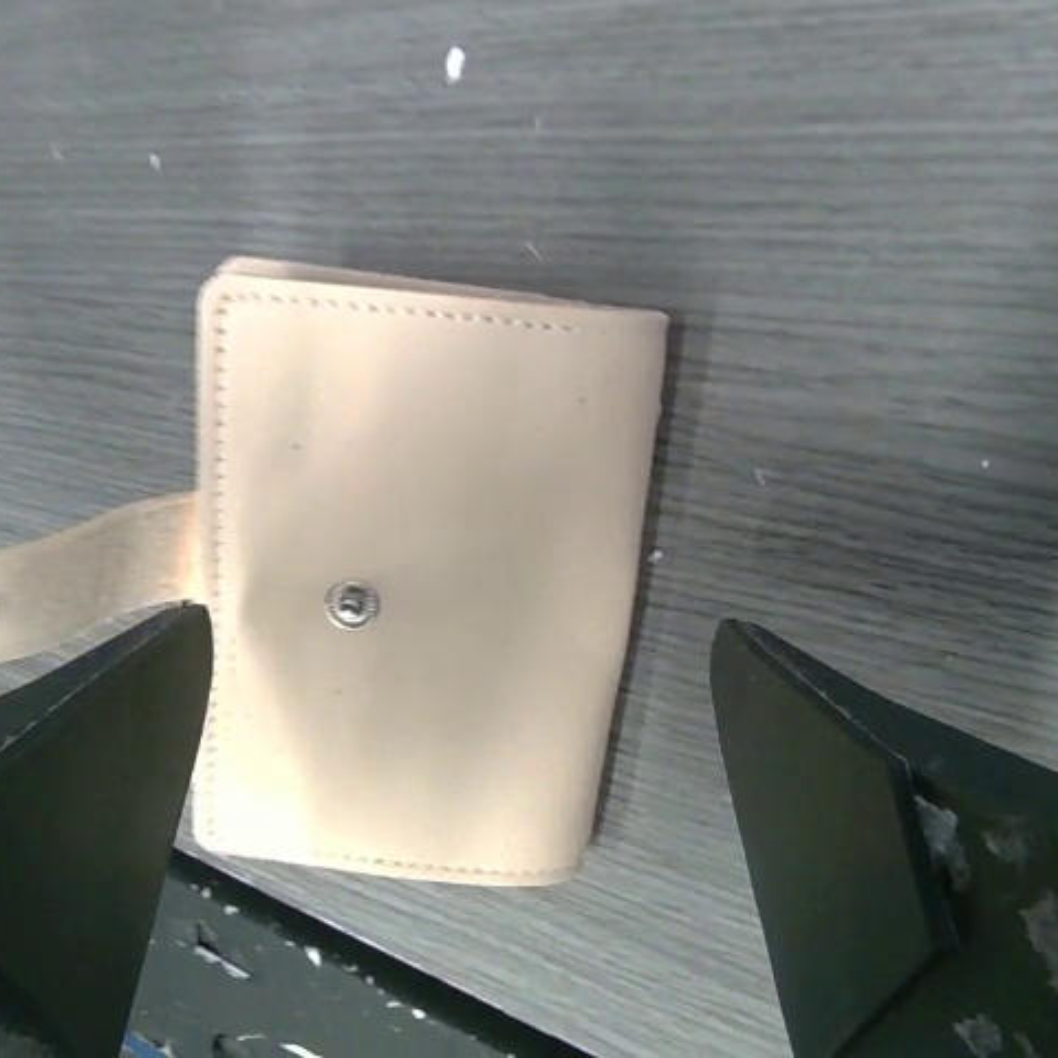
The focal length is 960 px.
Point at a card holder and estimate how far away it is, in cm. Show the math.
Pixel: (404, 534)
Endpoints: (223, 854), (302, 264)
Apparent size = √((302 − 223)² + (854 − 264)²) = 595 px
True size ≈ 10.6 cm
Distance from the camera = focal length × true size / apparent size = 960 × 10.6 / 595 = 17.1 cm
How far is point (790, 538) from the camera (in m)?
0.158
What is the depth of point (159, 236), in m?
0.219
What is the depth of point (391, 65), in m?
0.181
